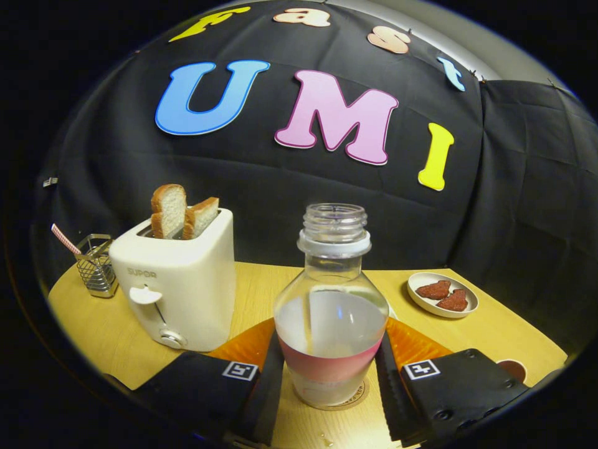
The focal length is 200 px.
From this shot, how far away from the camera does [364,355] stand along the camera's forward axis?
8.1cm

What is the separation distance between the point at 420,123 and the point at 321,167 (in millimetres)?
448

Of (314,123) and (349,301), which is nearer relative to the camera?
(349,301)

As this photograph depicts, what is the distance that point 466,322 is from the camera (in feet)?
0.903

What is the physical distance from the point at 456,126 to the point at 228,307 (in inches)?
42.65

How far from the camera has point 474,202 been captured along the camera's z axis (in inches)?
29.38

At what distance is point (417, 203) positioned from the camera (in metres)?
0.646

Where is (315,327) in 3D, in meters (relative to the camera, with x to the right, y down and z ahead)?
(0.006, 0.054, 0.083)

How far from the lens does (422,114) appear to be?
1.822 feet

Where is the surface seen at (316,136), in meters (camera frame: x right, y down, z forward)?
(0.037, -0.268, 0.498)

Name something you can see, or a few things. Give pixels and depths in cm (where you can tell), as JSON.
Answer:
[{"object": "bottle", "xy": [331, 312], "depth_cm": 8.4}, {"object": "coaster", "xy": [359, 394]}, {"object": "table", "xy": [97, 330]}]

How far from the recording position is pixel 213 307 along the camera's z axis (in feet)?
0.644

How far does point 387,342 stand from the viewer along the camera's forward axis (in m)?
0.088

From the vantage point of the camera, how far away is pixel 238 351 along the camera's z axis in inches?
3.37

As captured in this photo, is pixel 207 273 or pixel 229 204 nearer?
pixel 207 273

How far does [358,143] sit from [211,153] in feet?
1.314

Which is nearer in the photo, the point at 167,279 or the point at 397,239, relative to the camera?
the point at 167,279

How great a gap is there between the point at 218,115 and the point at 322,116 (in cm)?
27.8
